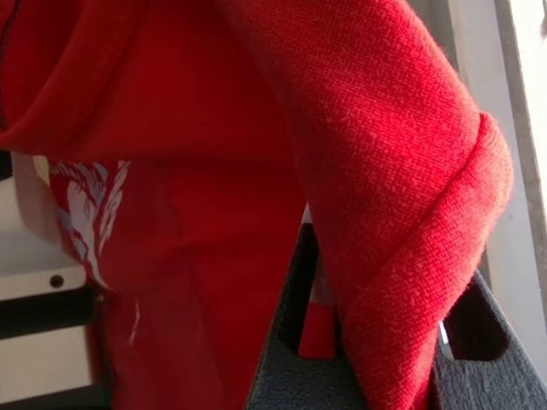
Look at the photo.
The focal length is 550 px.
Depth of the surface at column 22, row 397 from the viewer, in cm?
Roughly 46.7 cm from the viewpoint.
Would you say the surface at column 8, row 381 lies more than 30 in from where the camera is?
No.
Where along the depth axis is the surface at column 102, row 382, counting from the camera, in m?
Looks like 0.475 m.
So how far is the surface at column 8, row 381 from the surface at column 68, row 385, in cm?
4.6 cm or so.
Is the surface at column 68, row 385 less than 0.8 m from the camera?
Yes.
